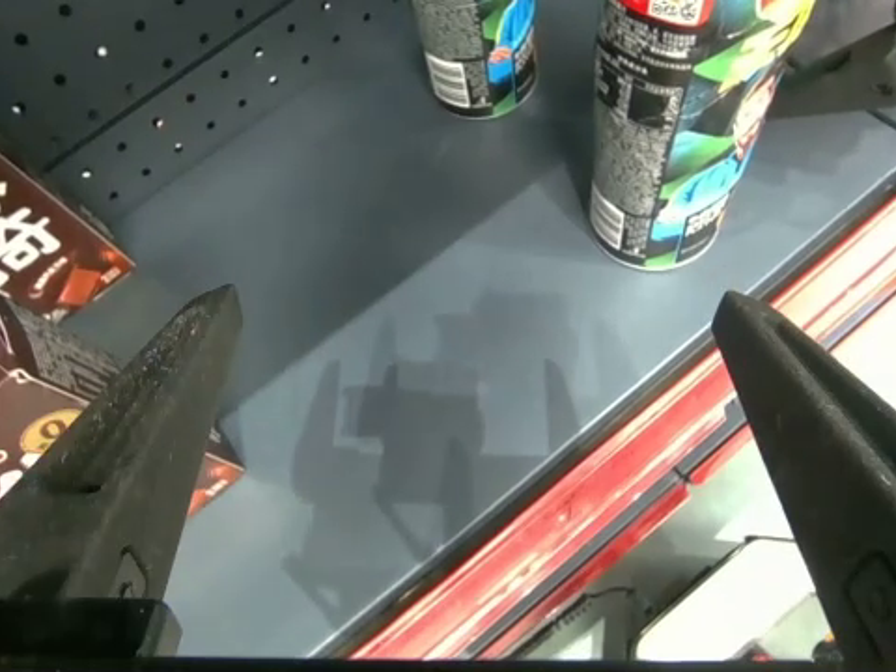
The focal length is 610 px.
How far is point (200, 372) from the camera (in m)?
0.106
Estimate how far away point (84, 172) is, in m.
0.358
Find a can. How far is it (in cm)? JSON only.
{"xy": [476, 30], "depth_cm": 30.8}
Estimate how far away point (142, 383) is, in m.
0.096
